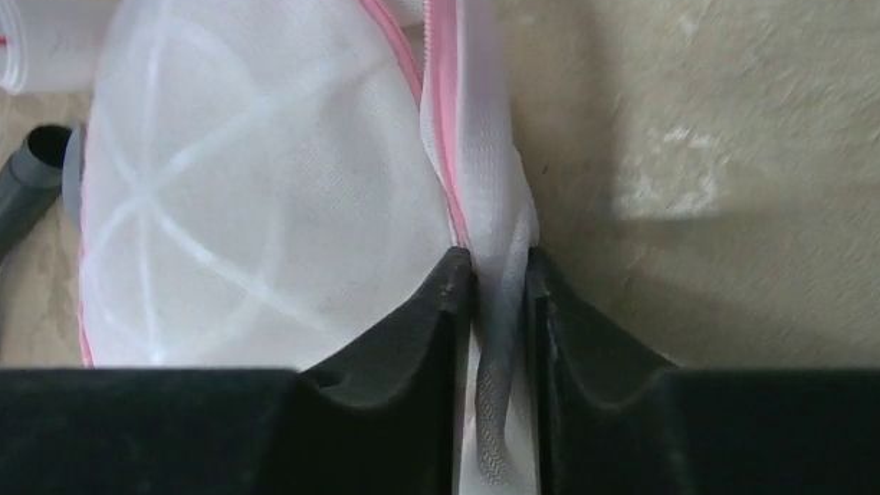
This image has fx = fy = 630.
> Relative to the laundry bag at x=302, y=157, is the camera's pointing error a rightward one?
yes
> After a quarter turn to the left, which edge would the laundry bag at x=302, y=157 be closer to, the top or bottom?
bottom
